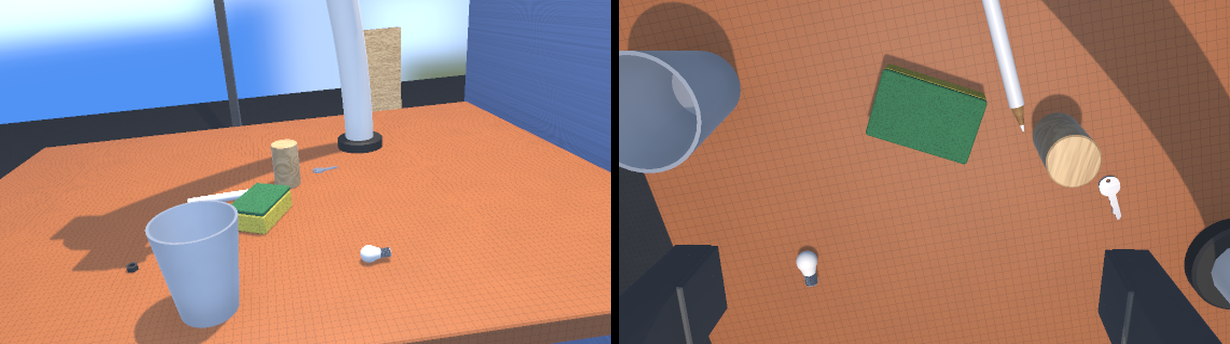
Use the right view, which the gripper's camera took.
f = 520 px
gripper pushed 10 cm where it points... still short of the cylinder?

yes

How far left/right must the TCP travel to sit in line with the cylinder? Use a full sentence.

Lining my fingers up with the cylinder takes a sideways move of 9.8 cm right.

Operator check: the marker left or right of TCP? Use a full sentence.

To grasp the marker, the jaws have to slide right.

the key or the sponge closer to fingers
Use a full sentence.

Checking the key against the sponge, the one nearer my gripper is the sponge.

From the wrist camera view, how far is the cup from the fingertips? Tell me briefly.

Distance from the fingertips to the cup: 38.9 cm.

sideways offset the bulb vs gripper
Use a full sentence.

Measured sideways from the fingers, the position of the bulb is 12.6 cm left.

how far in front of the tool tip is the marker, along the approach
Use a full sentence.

Only counting the approach direction, the marker is forward of the fingertip plane by 31.9 cm.

